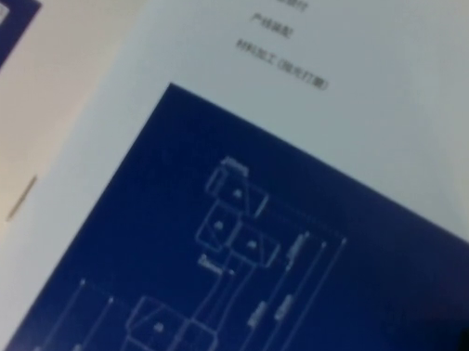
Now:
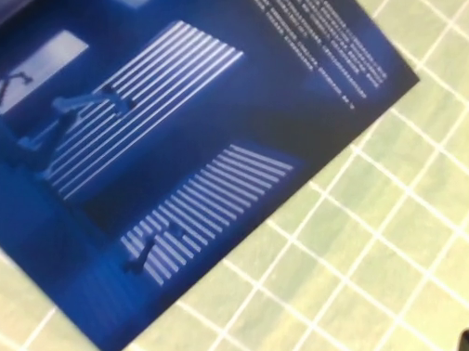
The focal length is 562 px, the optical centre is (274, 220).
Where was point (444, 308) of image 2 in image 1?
out of view
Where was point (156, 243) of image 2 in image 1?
out of view
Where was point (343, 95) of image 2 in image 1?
out of view
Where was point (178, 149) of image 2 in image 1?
out of view
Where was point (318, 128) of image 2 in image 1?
out of view
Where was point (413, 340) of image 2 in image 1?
out of view
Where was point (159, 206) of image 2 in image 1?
out of view
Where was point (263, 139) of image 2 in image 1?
out of view
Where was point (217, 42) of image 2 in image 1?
out of view
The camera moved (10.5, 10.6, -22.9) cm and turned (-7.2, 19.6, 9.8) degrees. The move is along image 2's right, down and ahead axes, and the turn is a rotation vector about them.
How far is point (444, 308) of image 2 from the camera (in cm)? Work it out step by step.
In image 1: out of view, so can't triangulate
Estimated depth: about 41.8 cm
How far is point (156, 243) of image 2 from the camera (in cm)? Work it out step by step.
In image 1: out of view, so can't triangulate
Estimated depth: about 37.6 cm
